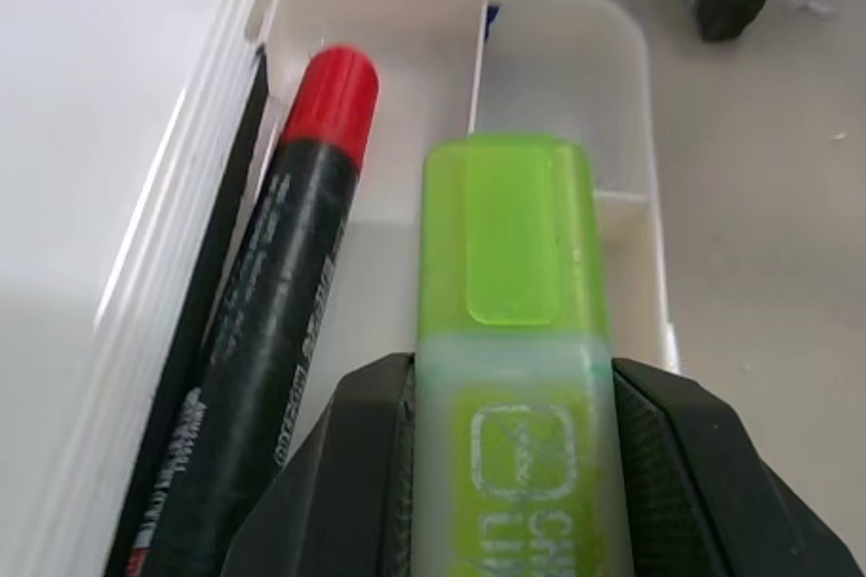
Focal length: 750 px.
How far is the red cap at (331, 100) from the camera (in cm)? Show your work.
Actual span ≈ 1.7 cm
Edge pixels: (299, 89), (374, 116)
Span in pixels = sqrt((374 - 299)^2 + (116 - 89)^2) = 80 px
Distance from the camera = focal length * actual span / span in pixels = 750 * 1.7 / 80 = 15.9 cm
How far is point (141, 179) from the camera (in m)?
0.143
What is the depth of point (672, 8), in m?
0.205
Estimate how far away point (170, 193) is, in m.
0.148
